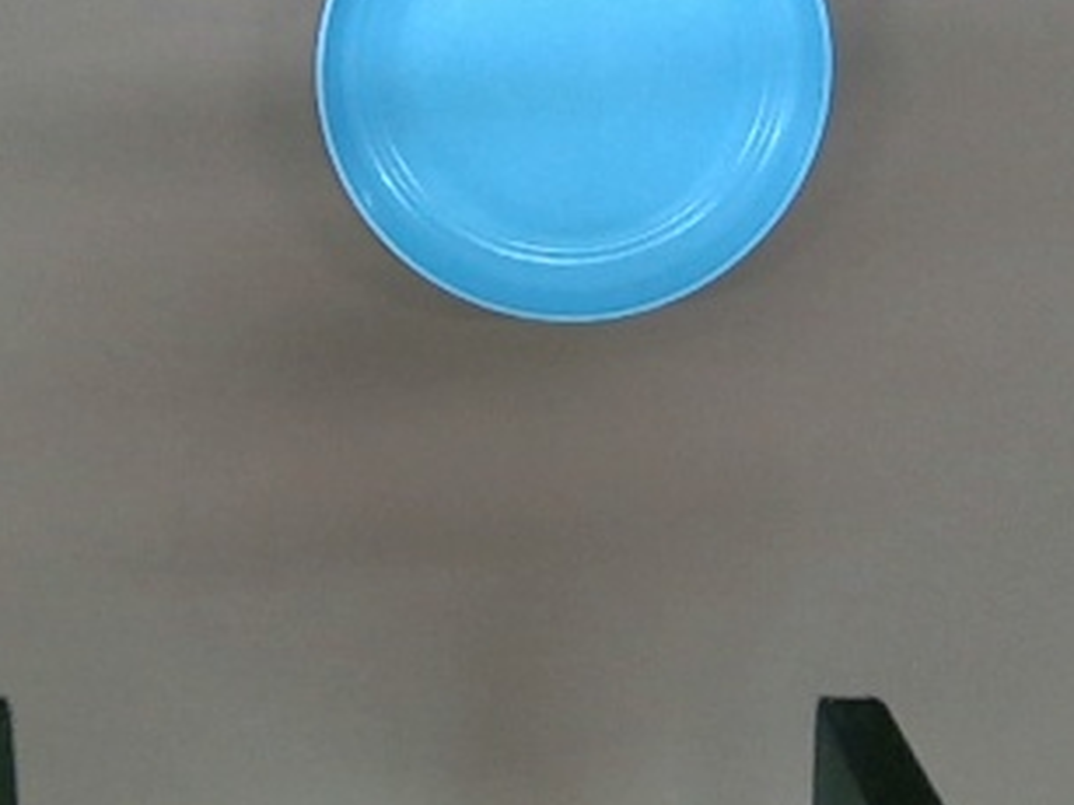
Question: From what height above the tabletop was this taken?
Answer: Roughly 535 mm

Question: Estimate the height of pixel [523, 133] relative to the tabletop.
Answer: Roughly 0 mm

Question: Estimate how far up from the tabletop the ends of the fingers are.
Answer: Roughly 397 mm

